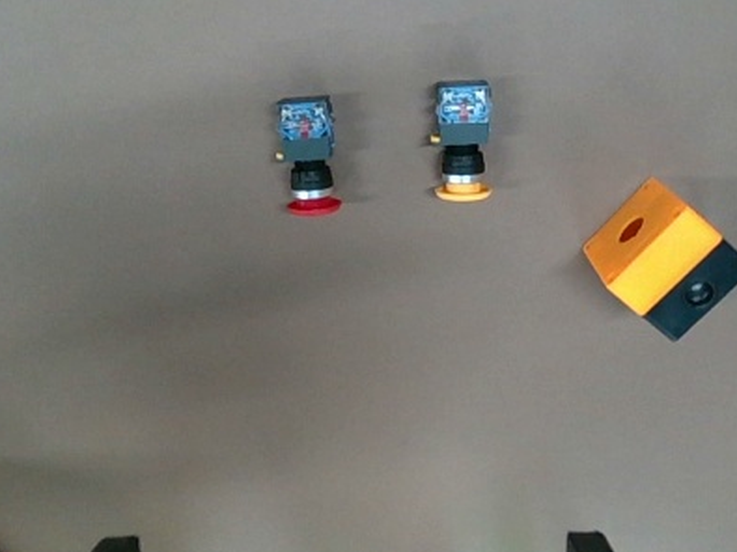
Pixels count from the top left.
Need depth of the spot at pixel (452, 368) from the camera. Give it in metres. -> About 0.570 metres from the camera.
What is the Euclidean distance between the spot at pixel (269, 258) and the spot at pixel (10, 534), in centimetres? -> They're about 36.4 centimetres apart.
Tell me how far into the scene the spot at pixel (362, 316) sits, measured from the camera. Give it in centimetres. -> It's about 55.5 centimetres away.
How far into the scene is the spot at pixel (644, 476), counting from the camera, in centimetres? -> I'd estimate 60.2 centimetres.
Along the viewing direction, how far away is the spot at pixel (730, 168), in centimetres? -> I'd estimate 49.8 centimetres.
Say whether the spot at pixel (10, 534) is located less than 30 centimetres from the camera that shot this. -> no
